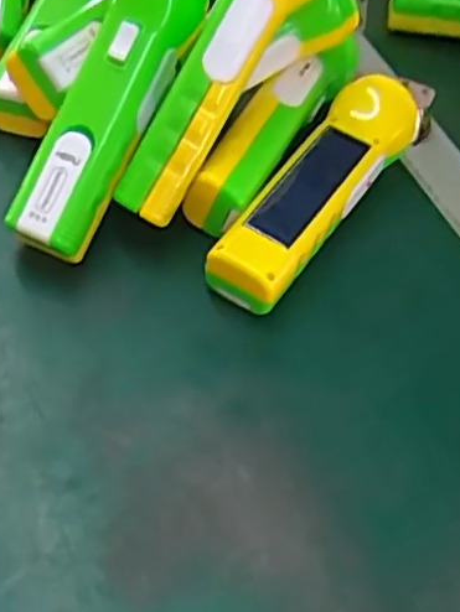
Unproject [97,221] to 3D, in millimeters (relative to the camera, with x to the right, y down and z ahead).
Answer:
(-70, -44, 405)

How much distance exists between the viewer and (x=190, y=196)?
422 mm

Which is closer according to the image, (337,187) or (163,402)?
(163,402)

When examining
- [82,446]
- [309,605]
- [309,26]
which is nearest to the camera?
[309,605]

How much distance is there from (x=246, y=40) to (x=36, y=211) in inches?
5.38

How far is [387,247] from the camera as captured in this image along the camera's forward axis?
1.449ft

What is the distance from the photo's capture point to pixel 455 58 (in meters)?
0.606

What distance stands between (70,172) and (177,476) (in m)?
0.166

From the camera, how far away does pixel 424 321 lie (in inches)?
16.39

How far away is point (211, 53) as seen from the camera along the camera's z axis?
15.62 inches

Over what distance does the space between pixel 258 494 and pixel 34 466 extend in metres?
0.104

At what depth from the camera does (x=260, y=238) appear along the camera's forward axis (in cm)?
39.2

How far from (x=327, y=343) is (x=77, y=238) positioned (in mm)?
141

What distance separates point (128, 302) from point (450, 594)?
211 mm

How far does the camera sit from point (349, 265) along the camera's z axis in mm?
433

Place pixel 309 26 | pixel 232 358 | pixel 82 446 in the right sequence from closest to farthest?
pixel 82 446 < pixel 232 358 < pixel 309 26

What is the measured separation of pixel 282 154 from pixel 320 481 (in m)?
0.186

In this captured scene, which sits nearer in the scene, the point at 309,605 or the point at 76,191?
the point at 309,605

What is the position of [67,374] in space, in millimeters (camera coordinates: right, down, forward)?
(-80, 34, 374)

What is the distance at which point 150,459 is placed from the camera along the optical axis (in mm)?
353

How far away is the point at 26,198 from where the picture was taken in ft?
1.287

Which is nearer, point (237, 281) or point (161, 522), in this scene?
point (161, 522)

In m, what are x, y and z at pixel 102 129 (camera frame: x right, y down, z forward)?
(-0.066, -0.091, 0.403)
